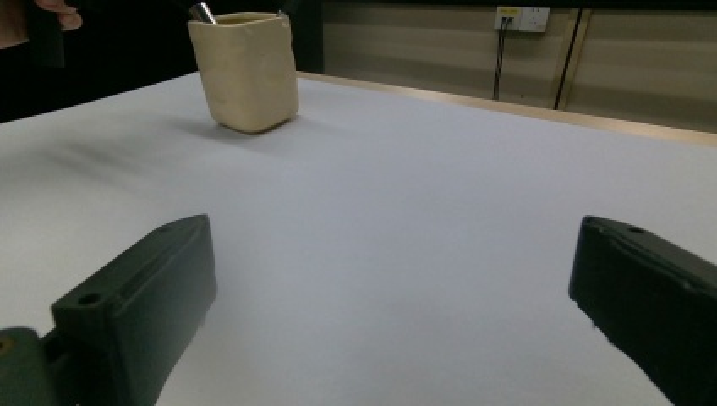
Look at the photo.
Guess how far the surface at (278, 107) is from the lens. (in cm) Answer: 39.8 cm.
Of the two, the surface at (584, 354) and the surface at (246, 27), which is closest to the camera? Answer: The surface at (584, 354).
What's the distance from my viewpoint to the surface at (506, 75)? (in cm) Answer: 138.2 cm.
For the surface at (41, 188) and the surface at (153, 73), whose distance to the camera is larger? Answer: The surface at (153, 73).
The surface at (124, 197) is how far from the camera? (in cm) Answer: 29.8 cm.
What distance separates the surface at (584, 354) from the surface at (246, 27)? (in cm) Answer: 35.5 cm.
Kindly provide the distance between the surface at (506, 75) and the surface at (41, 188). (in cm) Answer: 143.3 cm.
